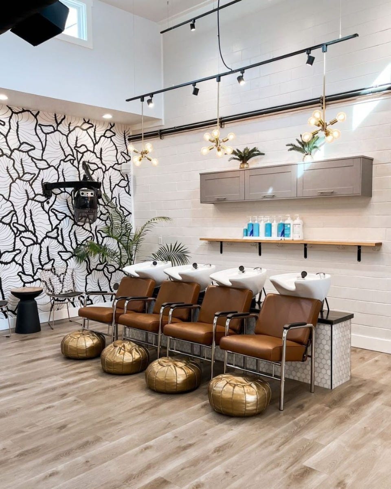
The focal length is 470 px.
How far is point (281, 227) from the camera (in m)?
5.816
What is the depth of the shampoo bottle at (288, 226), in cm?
575.4
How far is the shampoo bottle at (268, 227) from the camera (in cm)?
596.5
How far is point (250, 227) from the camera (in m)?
6.172
